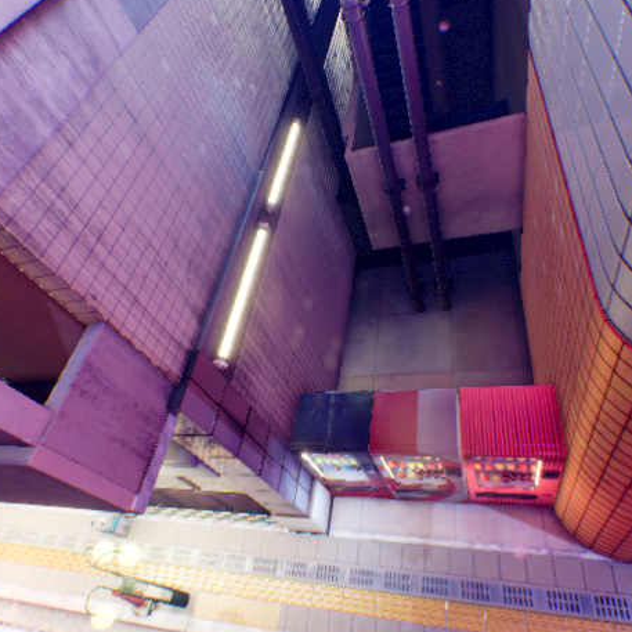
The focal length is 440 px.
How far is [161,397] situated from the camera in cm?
404

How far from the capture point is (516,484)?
599 cm

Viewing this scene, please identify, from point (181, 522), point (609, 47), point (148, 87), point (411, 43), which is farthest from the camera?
point (181, 522)

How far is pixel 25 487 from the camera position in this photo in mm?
3431

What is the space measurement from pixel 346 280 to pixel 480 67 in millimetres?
7355

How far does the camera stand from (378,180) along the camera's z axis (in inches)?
300

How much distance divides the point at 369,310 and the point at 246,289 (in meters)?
4.88

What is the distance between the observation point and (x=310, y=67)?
26.1ft

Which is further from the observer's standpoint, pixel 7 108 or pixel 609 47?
pixel 7 108

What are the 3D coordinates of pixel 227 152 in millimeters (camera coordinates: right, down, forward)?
(-1093, -1988, 5596)

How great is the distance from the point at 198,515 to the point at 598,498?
255 inches

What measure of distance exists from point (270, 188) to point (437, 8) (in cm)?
608

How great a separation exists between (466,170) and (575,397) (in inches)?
171

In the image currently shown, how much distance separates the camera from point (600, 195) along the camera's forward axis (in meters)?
3.00

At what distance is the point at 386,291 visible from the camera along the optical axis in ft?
33.3

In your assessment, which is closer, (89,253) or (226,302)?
(89,253)

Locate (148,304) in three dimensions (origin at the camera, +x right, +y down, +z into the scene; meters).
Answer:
(-1.50, -0.08, 3.97)

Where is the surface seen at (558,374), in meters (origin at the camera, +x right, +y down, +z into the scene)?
(2.77, 0.68, 5.05)

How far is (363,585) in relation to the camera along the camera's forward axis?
648cm

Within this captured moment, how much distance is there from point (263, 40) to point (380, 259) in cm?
535

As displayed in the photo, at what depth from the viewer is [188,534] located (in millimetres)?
7905

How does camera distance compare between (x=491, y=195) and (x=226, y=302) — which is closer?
(x=226, y=302)

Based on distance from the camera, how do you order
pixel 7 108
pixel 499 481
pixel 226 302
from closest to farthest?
pixel 7 108, pixel 226 302, pixel 499 481
